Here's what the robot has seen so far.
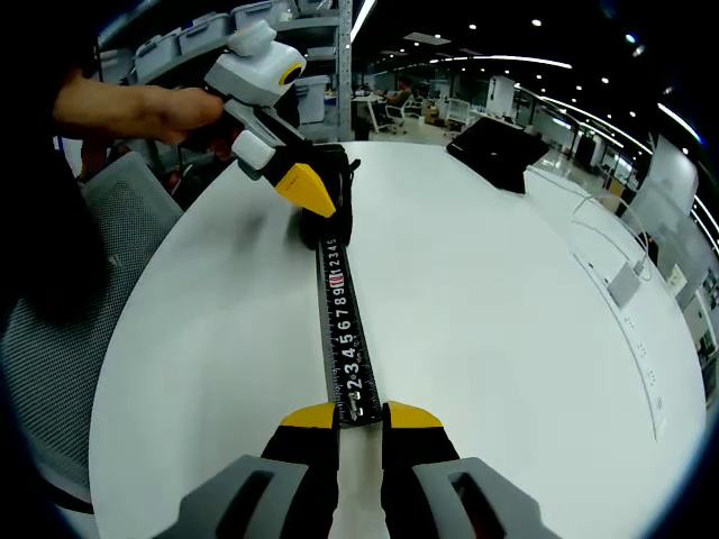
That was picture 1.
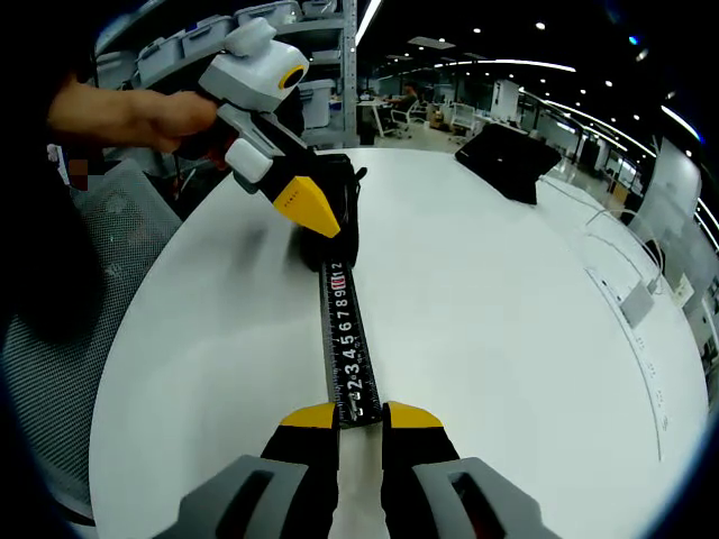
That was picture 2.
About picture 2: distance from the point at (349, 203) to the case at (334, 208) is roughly 13mm
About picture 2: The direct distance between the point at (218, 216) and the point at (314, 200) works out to 229mm.
